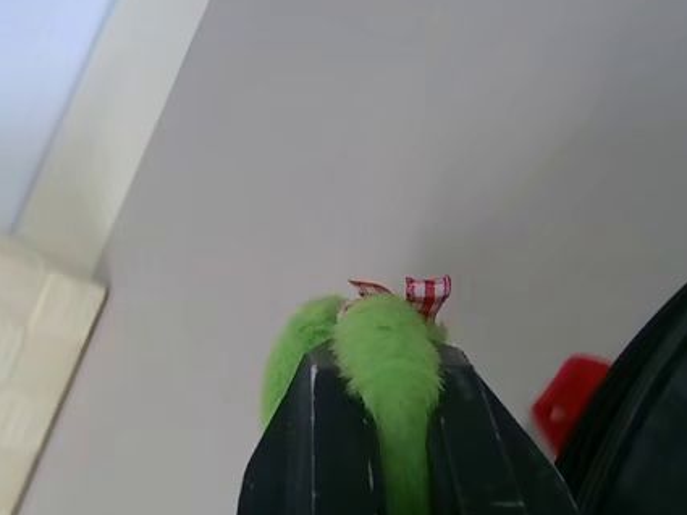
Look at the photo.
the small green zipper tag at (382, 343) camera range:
7.8 cm
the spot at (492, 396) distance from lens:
7.4 cm
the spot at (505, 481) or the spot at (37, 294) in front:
The spot at (505, 481)
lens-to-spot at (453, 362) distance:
7.9 cm
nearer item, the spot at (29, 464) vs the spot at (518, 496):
The spot at (518, 496)
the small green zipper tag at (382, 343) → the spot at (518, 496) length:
2.4 cm
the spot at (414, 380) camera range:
7.2 cm
